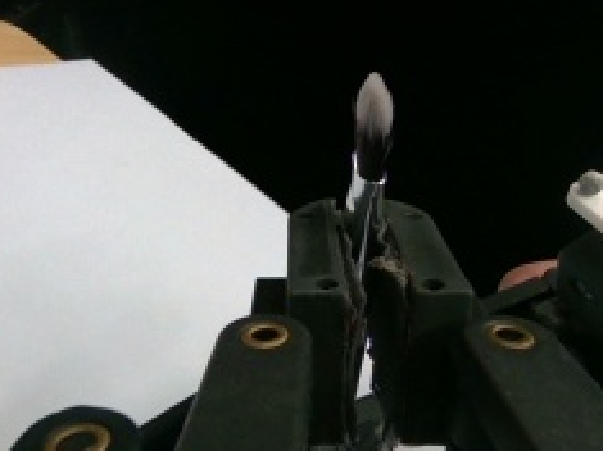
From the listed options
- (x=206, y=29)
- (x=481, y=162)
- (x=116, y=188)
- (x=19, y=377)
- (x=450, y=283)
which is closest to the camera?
(x=450, y=283)

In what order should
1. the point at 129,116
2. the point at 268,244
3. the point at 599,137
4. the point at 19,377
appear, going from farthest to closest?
the point at 599,137, the point at 129,116, the point at 268,244, the point at 19,377

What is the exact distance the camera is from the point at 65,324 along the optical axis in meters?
0.285

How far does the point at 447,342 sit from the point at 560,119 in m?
1.024

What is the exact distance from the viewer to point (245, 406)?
60mm

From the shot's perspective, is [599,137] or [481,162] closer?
[599,137]

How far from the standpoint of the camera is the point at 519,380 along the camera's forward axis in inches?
2.51

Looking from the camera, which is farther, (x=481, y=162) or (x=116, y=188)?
(x=481, y=162)

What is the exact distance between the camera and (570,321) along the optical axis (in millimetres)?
192

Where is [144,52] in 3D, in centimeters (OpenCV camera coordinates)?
(-36.5, -40.4, 130.2)

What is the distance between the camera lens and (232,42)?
1.192 metres

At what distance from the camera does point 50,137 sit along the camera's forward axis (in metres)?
0.398

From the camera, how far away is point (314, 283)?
0.082 metres

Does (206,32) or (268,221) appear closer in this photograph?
(268,221)

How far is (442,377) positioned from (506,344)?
0.015 metres

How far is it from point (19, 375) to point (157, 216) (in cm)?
16.3

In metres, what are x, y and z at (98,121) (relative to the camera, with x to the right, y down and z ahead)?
(-0.162, -0.083, 0.447)

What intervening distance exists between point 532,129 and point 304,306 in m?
1.032

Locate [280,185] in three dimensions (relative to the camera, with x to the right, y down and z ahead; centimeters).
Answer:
(-4.5, -8.8, 123.8)

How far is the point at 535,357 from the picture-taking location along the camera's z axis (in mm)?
68

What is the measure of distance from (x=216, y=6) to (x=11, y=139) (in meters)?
0.907

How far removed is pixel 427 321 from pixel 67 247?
0.955 ft

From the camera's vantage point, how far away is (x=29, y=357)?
0.260 metres
